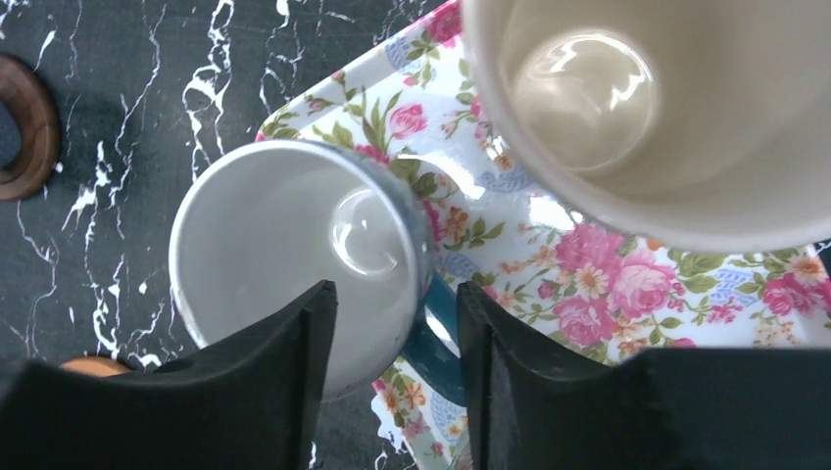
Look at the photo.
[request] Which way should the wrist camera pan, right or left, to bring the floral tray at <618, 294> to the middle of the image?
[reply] Right.
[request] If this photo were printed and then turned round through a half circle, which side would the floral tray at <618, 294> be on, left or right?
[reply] Left.
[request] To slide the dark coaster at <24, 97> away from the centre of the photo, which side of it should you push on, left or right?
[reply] Right.
